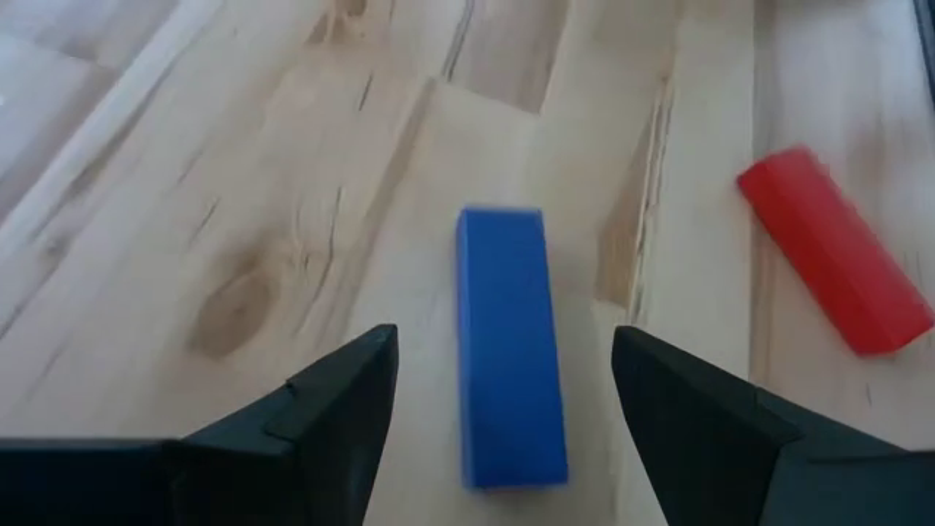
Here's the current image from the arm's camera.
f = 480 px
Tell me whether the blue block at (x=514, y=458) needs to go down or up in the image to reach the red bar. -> up
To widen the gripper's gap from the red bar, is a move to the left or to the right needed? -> left
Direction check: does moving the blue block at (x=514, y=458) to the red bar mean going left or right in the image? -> right
